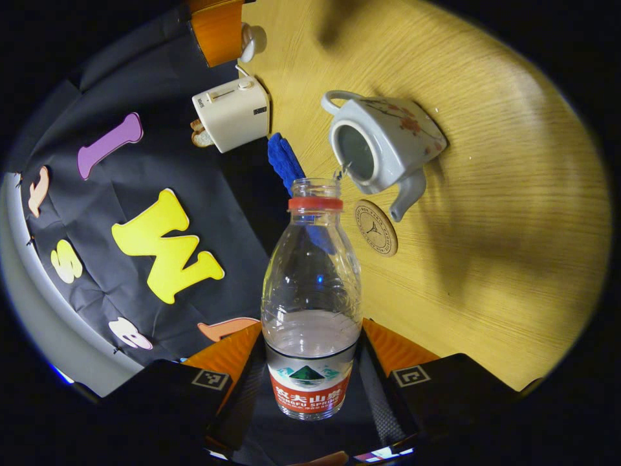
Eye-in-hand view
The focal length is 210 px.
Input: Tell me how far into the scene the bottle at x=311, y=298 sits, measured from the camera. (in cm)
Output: ~9.7 centimetres
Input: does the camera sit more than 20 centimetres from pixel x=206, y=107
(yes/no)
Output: yes
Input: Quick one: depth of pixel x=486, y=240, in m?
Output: ~0.151 metres
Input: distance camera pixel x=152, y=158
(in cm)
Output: ~44.2 centimetres
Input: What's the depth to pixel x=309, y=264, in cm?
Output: ~10.0 centimetres
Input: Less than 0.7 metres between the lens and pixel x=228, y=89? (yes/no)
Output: yes
